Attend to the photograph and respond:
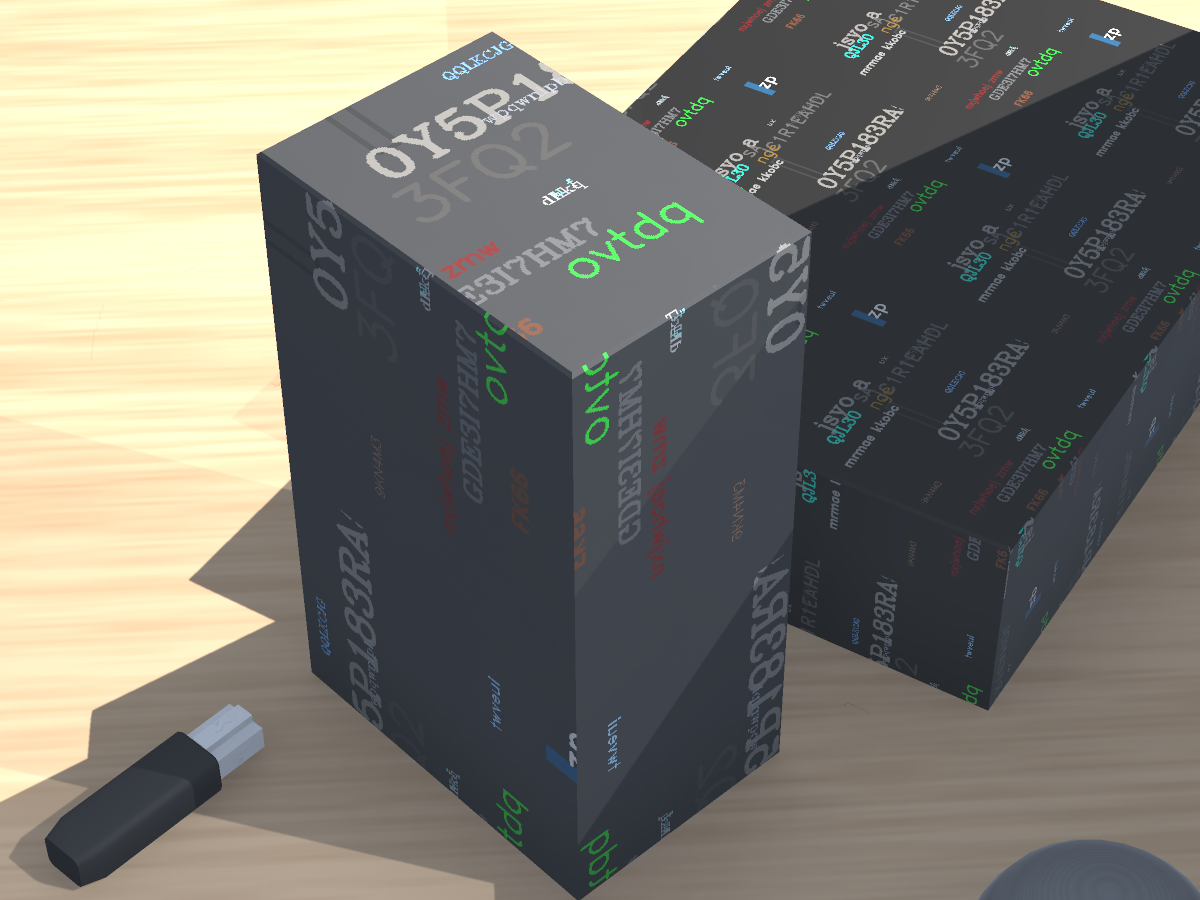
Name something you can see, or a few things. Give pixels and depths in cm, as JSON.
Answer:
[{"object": "plug", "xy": [151, 796], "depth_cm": 64.6}]

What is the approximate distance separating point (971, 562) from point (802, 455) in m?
0.05

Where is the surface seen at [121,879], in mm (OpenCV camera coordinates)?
(-110, 99, 643)

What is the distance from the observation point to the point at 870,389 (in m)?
0.68

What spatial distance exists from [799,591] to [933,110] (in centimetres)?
15.5

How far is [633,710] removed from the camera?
61.0 centimetres

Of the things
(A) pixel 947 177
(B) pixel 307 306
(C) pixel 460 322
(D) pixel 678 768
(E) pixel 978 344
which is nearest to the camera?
(C) pixel 460 322

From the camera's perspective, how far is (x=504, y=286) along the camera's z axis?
0.55 metres

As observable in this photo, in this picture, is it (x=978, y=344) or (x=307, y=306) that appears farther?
(x=978, y=344)

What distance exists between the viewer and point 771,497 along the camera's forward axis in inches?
23.81

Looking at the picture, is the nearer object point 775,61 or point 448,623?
point 448,623

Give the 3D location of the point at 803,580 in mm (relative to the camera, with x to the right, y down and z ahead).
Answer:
(50, 32, 688)

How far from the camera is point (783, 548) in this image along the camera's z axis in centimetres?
62.0

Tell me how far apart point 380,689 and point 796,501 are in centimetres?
10.9

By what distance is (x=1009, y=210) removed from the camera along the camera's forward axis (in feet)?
2.41

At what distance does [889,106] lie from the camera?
2.522ft

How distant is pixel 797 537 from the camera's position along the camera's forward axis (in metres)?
0.68

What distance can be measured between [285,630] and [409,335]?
154 mm
